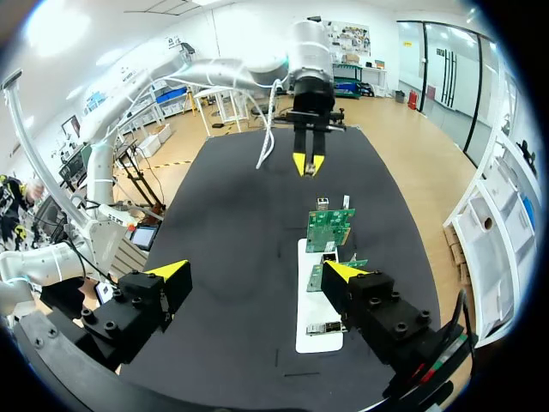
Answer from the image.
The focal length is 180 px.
Q: Which is closer to the camera if you compare the surface at <274, 253> and the surface at <372, 189>?
A: The surface at <274, 253>.
Q: What is the Euclidean distance between the surface at <274, 253> and the surface at <326, 190>?
A: Approx. 21.6 centimeters.
Q: What's the straight distance from the surface at <222, 47> over to the surface at <372, 189>?
A: Approx. 430.3 centimeters.
Q: Is the surface at <135, 244> farther from the camera than the surface at <364, 331>? (Y/N)
A: Y.
Q: Along the viewing direction, how far away is the surface at <222, 47>?
A: Approx. 288.9 centimeters.
Q: which is deeper the surface at <321, 64> or the surface at <326, 190>
A: The surface at <326, 190>.
Q: If I drew a straight line from the surface at <321, 64> to the surface at <364, 331>, how long would it be?
A: Approx. 36.7 centimeters.
